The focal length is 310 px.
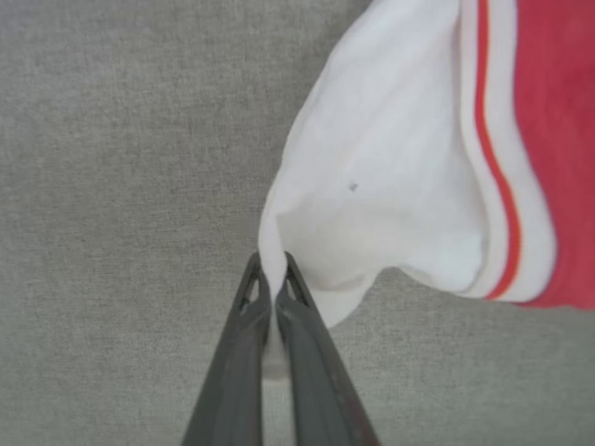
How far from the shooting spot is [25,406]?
0.496 ft

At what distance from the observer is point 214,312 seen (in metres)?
0.142

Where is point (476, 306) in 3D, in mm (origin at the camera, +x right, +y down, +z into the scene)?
(84, 39, 149)

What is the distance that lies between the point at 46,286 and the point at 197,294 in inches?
2.85

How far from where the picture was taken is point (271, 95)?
12.2cm

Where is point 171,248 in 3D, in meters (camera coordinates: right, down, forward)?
(-0.057, 0.012, 0.135)

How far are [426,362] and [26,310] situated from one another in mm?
198

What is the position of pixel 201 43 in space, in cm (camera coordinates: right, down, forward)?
(-3.7, -7.0, 11.3)

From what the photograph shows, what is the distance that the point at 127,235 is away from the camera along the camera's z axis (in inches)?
5.20

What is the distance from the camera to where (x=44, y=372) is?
0.473 feet

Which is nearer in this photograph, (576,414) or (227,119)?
(227,119)

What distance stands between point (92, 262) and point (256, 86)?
10.8 centimetres

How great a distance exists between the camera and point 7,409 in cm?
15.1

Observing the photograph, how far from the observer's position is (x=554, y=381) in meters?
0.158

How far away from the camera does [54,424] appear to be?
6.04 inches

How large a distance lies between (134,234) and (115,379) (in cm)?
7.9

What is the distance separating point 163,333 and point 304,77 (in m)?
0.133

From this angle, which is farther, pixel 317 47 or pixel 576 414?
pixel 576 414

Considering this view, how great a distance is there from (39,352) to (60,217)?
0.073m

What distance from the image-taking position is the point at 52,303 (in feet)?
0.449

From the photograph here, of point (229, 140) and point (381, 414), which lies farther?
point (381, 414)
